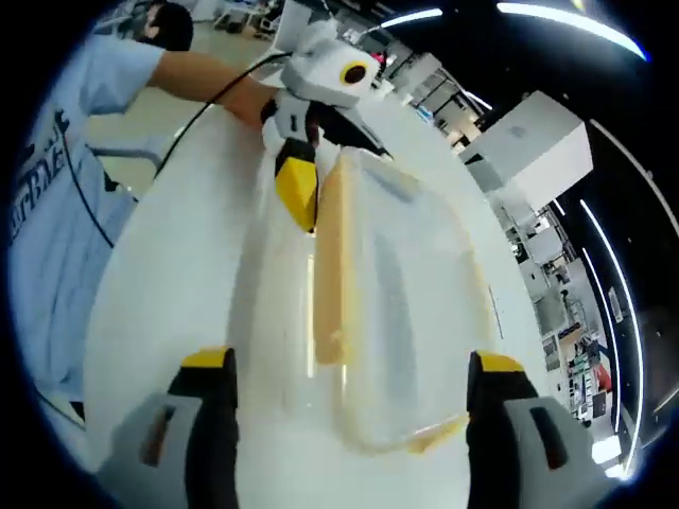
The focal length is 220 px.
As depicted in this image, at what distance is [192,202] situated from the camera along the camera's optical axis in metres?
0.134

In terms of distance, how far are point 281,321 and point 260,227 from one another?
7.5 cm

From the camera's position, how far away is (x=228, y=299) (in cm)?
12.4

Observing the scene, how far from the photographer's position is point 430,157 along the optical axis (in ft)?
2.196

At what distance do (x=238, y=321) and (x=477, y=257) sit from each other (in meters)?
0.497

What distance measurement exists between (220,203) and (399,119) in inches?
32.38

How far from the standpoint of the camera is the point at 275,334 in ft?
0.436

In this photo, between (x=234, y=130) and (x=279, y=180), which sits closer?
(x=279, y=180)

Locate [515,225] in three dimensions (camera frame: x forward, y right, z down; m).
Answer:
(2.109, 1.901, -0.369)

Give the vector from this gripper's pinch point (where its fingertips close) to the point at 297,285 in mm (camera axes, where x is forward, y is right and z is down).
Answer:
(33, -53, -34)

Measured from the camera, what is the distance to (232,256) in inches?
5.49

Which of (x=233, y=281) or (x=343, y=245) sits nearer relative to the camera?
(x=343, y=245)

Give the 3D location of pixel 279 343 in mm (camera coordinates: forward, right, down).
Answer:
(131, -48, 56)

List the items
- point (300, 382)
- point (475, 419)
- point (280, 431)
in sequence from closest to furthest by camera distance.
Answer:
point (475, 419) < point (280, 431) < point (300, 382)

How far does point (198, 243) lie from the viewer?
0.126 m

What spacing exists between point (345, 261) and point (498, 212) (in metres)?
3.123

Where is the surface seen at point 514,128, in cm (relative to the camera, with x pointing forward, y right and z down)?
(217.3, 229.5, -183.0)

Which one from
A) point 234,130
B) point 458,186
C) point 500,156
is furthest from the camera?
point 500,156

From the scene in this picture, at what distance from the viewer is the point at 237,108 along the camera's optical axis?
0.199 m

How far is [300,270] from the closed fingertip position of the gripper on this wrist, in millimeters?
80

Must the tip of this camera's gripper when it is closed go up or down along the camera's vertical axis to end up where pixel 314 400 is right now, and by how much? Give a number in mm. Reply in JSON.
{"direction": "down", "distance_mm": 40}

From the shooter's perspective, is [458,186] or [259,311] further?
[458,186]

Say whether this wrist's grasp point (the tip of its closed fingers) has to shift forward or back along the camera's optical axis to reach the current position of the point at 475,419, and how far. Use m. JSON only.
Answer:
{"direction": "back", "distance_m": 0.066}

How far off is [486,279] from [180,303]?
1.701 feet

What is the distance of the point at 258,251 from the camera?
154 millimetres

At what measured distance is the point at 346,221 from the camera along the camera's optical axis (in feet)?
0.354

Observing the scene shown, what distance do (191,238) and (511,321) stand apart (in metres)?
0.629
